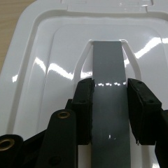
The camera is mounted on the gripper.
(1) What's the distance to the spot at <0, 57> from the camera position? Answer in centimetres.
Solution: 24.7
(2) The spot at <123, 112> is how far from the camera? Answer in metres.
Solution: 0.100
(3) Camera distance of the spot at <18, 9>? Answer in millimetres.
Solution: 300
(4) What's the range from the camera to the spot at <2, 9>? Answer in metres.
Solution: 0.300
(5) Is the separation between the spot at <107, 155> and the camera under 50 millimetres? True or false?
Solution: false
